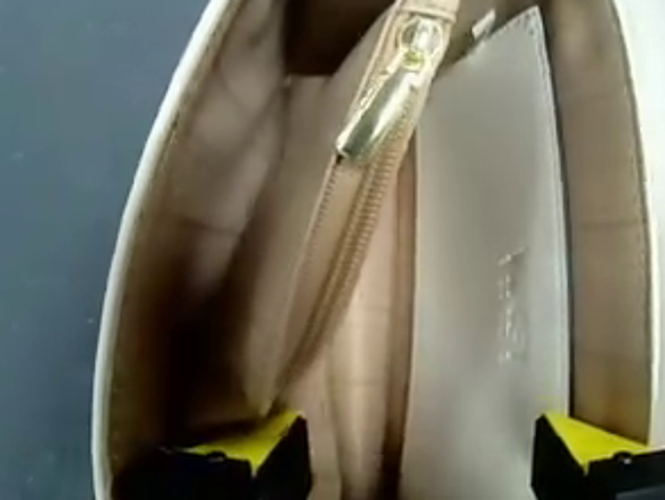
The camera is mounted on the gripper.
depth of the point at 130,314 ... 3.1 inches.
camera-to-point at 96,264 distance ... 6.6 inches.
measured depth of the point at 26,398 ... 5.9 inches.
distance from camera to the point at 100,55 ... 6.8 inches.
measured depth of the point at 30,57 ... 6.4 inches.
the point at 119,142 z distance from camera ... 6.8 inches.
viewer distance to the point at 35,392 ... 6.0 inches.
